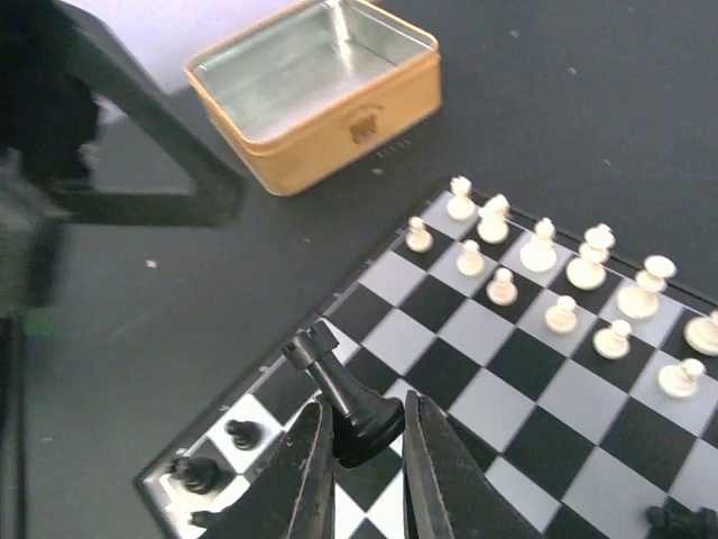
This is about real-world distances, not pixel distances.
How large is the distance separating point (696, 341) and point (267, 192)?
0.312 metres

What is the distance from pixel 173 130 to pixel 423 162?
26.7 cm

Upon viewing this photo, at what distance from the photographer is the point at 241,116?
455 mm

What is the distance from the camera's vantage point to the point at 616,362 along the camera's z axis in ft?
0.738

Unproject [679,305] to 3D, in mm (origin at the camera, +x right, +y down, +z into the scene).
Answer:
(176, 19, 236)

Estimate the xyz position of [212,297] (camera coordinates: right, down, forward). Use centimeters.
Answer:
(-10.5, 1.9, 32.4)

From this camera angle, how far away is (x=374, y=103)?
1.163ft

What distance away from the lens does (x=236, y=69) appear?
17.97 inches

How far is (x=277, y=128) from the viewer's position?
0.431 meters

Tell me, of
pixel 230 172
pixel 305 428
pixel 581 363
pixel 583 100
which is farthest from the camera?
pixel 583 100

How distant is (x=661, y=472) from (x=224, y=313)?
10.43 inches

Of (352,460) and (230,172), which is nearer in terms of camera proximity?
(352,460)

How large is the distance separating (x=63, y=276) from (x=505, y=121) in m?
0.398

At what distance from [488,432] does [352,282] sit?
0.122 m

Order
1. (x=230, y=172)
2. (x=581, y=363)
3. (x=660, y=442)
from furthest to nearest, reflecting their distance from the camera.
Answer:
(x=581, y=363) → (x=660, y=442) → (x=230, y=172)

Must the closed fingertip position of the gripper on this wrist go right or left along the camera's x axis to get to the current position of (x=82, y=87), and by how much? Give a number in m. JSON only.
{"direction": "left", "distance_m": 0.084}

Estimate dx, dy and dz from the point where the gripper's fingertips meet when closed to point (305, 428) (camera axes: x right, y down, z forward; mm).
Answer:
(-11, -6, -20)

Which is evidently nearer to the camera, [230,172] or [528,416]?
[230,172]

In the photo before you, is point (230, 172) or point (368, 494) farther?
point (368, 494)

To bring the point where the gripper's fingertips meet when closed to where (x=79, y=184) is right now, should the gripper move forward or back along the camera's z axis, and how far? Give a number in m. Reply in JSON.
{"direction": "forward", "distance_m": 0.047}

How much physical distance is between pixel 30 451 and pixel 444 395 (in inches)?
10.44

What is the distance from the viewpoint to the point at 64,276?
0.369m

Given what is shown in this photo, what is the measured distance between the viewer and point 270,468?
0.208 ft

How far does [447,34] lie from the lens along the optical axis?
18.53 inches

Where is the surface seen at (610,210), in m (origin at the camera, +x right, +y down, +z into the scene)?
(0.176, -0.041, 0.299)

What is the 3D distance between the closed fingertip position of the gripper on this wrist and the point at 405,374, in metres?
0.153

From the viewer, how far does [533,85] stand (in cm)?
39.2
